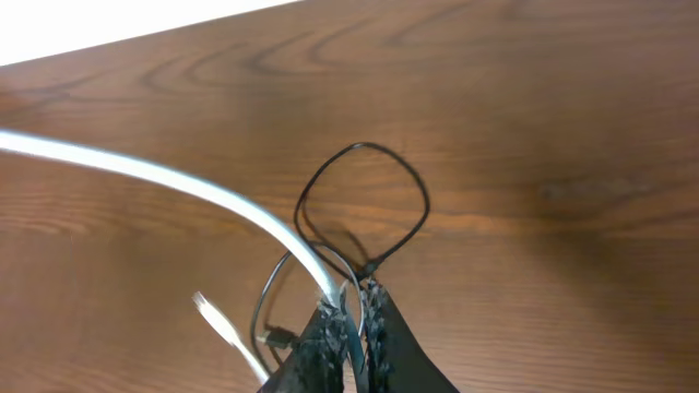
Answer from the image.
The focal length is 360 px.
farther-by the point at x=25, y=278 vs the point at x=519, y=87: 4.9 inches.
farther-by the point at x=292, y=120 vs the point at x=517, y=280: 5.4 inches.
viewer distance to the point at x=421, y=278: 12.9 inches.
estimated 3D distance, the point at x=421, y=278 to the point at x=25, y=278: 21.3 inches.
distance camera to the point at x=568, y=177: 12.6 inches.
